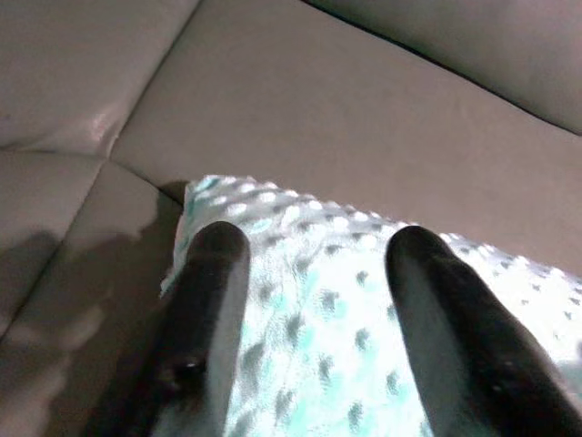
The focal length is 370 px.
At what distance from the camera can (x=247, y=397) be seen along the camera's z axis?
0.143 meters

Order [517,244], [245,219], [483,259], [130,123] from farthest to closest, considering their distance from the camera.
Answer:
1. [517,244]
2. [130,123]
3. [483,259]
4. [245,219]

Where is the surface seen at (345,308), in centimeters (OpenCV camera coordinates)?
(2.3, 4.0, 16.9)

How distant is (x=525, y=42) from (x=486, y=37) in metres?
0.043

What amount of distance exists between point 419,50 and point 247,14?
20.9 cm

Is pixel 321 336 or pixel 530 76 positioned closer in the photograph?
pixel 321 336

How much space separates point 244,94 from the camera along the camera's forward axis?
1.128 ft

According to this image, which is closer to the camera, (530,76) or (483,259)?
(483,259)

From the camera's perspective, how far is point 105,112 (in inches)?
11.62

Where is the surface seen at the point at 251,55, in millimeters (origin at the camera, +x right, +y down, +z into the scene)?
(-43, -163, 367)

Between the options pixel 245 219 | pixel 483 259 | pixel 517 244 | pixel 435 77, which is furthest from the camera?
pixel 435 77

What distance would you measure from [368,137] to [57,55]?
27.5 cm

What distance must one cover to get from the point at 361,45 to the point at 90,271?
1.162ft

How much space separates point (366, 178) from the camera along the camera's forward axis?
13.40 inches

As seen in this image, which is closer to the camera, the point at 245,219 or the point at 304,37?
the point at 245,219

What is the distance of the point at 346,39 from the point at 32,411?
0.423m

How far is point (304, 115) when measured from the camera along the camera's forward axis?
351 millimetres

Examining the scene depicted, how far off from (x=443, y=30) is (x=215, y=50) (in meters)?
0.262

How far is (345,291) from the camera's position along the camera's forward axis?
0.568ft

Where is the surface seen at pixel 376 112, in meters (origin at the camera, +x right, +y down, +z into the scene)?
(0.083, -0.110, 0.378)

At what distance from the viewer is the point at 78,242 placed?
0.828ft

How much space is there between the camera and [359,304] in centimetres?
17.2

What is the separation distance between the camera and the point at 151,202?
282 mm
